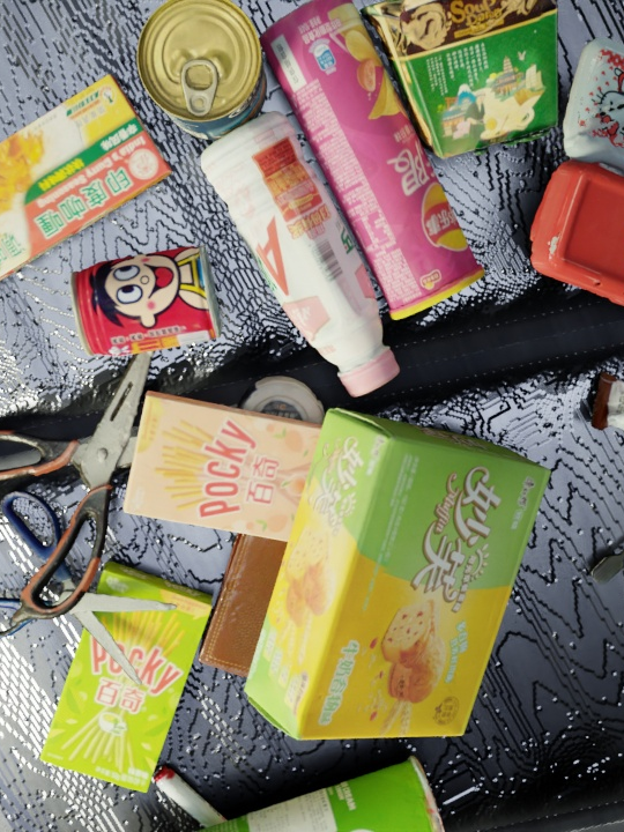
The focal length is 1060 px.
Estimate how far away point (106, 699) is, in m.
0.777
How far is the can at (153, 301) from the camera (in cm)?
73.1
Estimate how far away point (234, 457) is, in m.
0.719
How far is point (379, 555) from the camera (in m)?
0.688
